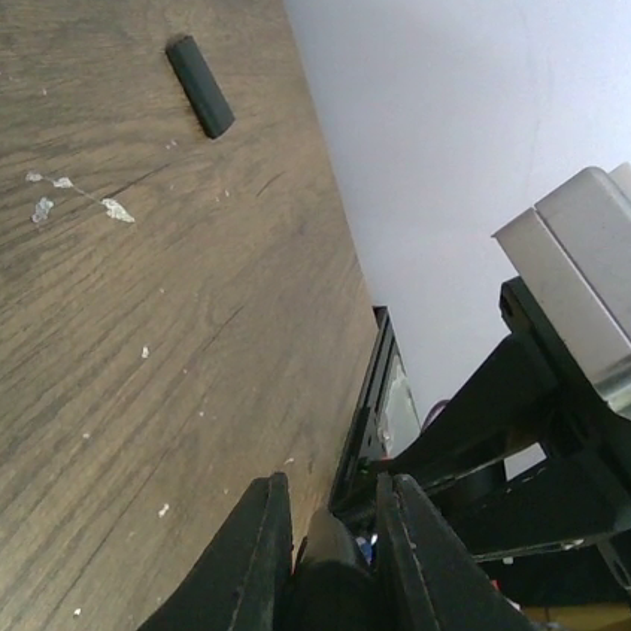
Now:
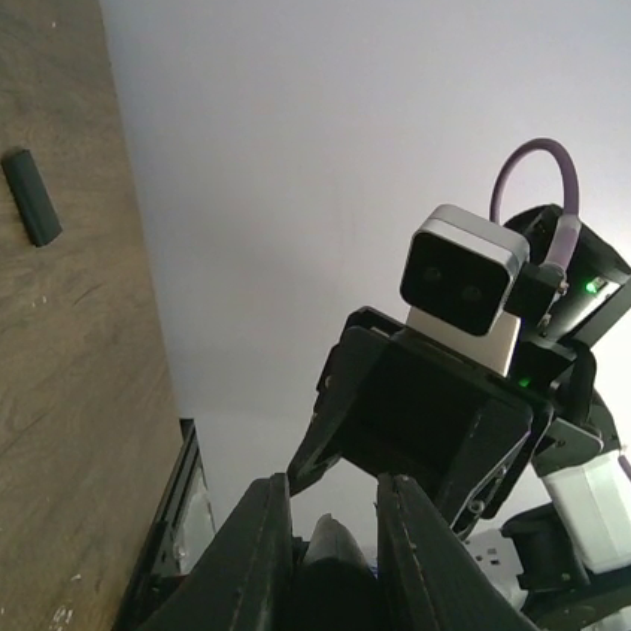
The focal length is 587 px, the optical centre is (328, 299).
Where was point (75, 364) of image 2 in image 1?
[265, 257]
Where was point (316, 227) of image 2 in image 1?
[506, 84]
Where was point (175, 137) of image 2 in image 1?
[339, 5]
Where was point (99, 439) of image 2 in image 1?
[296, 330]
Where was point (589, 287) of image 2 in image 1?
out of view
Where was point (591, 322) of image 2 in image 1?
out of view
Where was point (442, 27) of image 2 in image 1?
out of view
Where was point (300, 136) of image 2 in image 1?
out of view
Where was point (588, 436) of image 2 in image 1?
out of view
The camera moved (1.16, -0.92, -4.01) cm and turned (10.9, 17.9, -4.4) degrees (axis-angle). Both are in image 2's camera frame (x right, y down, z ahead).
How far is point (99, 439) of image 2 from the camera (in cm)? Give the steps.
In image 1: (296, 330)
Lens distortion: small
Without the rotation = (296, 330) rotated by (-10.9, -17.9, 4.4) degrees = (91, 441)
Parallax in x = 91 - 99 = -8 px, too small to triangulate
Depth: about 48.4 cm
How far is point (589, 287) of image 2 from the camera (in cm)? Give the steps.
In image 1: out of view, so can't triangulate
Depth: about 30.0 cm
